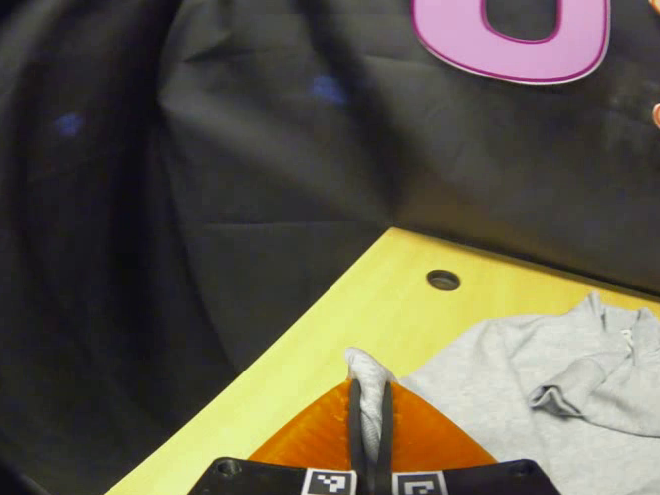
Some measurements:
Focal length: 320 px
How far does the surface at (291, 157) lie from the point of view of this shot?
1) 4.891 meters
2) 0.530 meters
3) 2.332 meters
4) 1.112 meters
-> 2) 0.530 meters
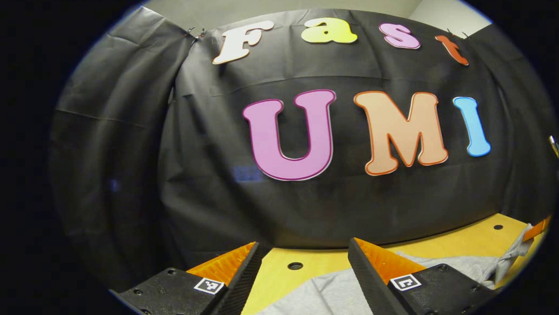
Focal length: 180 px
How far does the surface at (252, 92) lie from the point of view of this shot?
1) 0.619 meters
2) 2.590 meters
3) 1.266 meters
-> 1) 0.619 meters
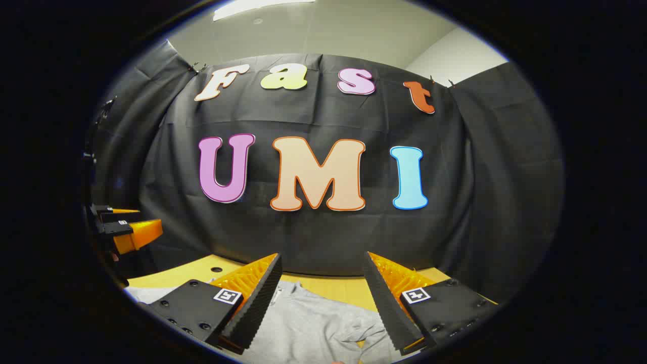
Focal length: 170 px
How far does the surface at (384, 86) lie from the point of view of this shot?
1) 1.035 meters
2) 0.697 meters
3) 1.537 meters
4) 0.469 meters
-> 2) 0.697 meters
